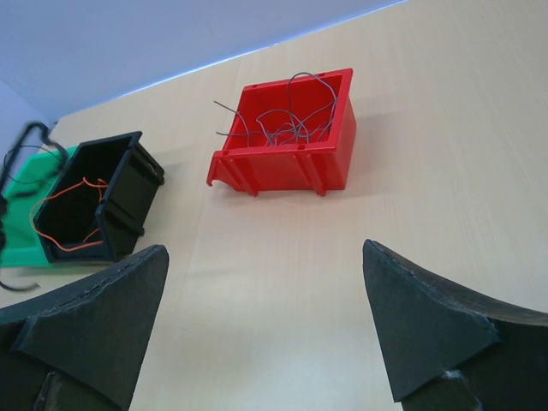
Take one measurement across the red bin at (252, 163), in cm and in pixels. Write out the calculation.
True span: about 13.0 cm
Edge pixels: (281, 80), (281, 189)
Span in pixels = 189 - 80 = 109 px
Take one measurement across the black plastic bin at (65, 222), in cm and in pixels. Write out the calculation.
True span: about 18.3 cm
Edge pixels: (66, 261), (139, 144)
Span in pixels = sqrt((139 - 66)^2 + (261 - 144)^2) = 138 px
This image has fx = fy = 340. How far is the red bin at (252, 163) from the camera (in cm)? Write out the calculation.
Depth = focal length * true span / span in pixels = 340 * 13.0 / 109 = 40.6 cm
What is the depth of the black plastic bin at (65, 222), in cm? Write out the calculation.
Depth = focal length * true span / span in pixels = 340 * 18.3 / 138 = 45.1 cm
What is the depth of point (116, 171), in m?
0.436
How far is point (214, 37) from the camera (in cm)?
63.6
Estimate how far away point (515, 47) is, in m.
0.403
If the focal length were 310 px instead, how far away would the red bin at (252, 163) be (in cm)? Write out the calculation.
Depth = focal length * true span / span in pixels = 310 * 13.0 / 109 = 37.0 cm
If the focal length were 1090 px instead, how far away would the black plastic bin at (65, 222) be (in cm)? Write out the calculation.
Depth = focal length * true span / span in pixels = 1090 * 18.3 / 138 = 144.5 cm
